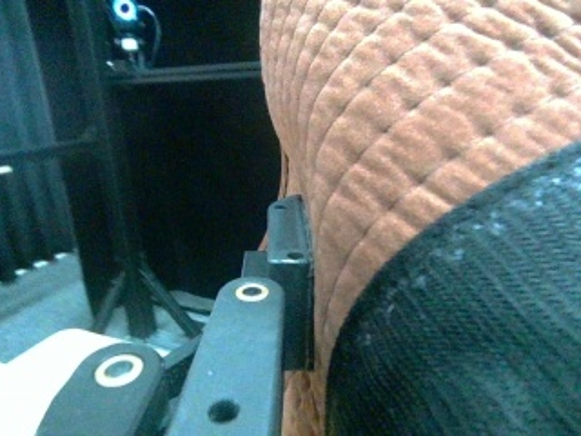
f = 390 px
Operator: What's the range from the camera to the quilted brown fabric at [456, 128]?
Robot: 2.6 in
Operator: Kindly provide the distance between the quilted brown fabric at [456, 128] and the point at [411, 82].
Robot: 0.5 in
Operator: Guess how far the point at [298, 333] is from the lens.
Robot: 3.4 in
